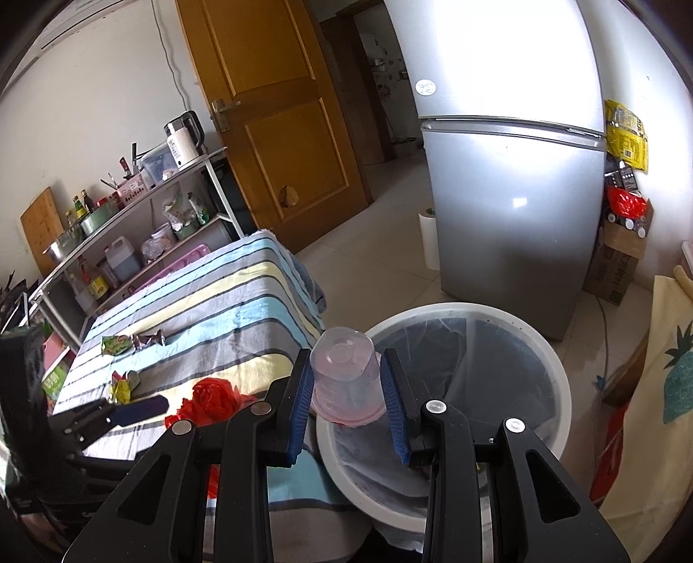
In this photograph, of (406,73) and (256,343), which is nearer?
(256,343)

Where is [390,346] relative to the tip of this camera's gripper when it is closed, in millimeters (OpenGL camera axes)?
(52, -28, -177)

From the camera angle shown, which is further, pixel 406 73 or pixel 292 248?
pixel 406 73

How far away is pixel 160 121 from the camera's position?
997 millimetres

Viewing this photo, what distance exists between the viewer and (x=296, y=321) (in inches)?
15.24

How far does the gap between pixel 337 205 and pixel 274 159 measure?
509 mm

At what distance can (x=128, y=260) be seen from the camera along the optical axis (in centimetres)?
105.0

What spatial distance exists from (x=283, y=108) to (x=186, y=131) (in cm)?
56.2

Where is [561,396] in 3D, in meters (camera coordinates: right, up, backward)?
(0.192, -0.092, -0.163)

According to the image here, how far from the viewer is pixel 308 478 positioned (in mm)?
159

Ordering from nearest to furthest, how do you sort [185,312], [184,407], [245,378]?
[184,407]
[245,378]
[185,312]

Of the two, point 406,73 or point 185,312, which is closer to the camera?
point 185,312

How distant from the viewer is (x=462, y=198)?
2.063 ft

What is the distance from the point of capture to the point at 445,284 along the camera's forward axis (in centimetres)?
89.9

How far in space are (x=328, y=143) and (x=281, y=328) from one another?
4.776ft

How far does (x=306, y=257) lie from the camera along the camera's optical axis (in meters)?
1.465

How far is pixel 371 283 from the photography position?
3.736ft

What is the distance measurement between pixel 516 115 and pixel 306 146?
3.963ft

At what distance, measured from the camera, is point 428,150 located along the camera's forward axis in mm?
617

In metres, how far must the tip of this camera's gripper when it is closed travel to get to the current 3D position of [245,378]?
0.153

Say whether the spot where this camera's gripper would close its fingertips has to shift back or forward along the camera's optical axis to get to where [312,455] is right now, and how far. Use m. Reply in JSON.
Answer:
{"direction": "forward", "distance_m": 0.062}

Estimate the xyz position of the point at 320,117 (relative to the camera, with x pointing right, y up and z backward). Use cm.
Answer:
(-14.3, 101.4, -131.4)

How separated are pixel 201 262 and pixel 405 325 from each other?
17.55 inches

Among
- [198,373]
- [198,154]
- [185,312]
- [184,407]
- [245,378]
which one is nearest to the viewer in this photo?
[184,407]

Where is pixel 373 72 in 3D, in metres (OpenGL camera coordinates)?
(0.335, 2.591, -2.357)

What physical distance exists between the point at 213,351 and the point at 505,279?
0.731 metres

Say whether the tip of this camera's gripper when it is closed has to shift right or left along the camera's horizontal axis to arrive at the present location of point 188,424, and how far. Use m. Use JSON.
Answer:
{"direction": "left", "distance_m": 0.050}
